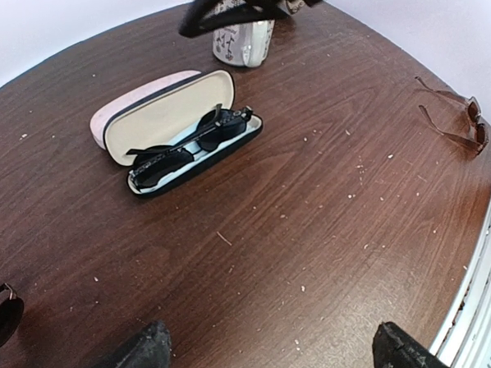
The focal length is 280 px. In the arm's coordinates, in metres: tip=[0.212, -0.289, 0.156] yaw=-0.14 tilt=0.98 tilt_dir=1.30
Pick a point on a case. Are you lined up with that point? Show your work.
Case: at (162, 111)
Where the gripper would land if it went straight down: (239, 343)
Gap right in the image ≈ -0.096 m
Gap up in the image ≈ 0.204 m
Image right, in the arm's axes = (cos(yaw), sin(yaw)) = (cos(-0.14), sin(-0.14)) = (0.990, -0.140)
Image up, in the arm's axes = (-sin(yaw), cos(yaw)) = (0.140, 0.990)
Move = gap right * image right + gap up * image up = -0.096 * (0.990, -0.140) + 0.204 * (0.140, 0.990) = (-0.066, 0.215) m
Goal = tip + move = (0.212, -0.289) + (-0.066, 0.215) = (0.146, -0.074) m
Distance to move = sqrt((-0.066)^2 + 0.215^2) = 0.225 m
Lined up (within 0.02 m)? 0.225 >= 0.02, so no
